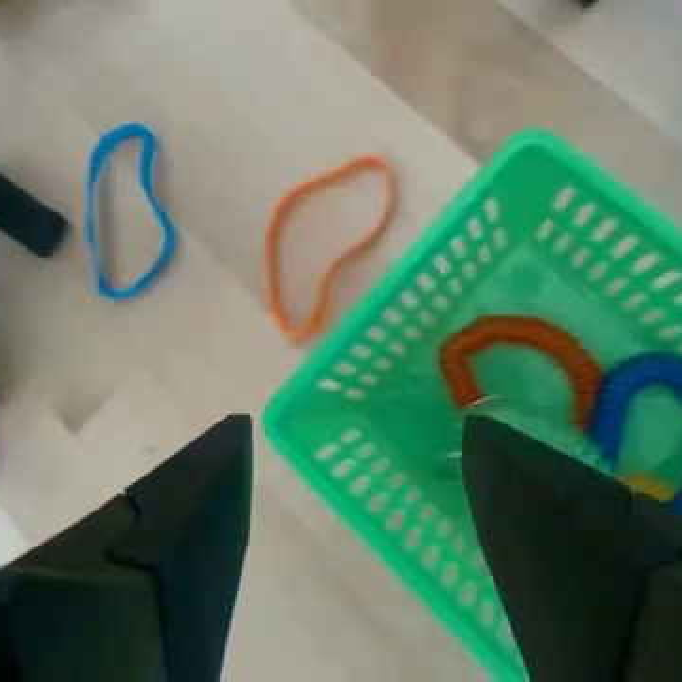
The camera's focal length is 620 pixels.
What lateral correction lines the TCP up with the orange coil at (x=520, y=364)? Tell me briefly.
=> Just about 61 mm to the right.
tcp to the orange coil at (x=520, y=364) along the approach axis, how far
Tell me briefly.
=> 97 mm from the fingertips.
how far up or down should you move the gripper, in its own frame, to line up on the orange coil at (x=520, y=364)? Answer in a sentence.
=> Move the gripper 26 mm down.
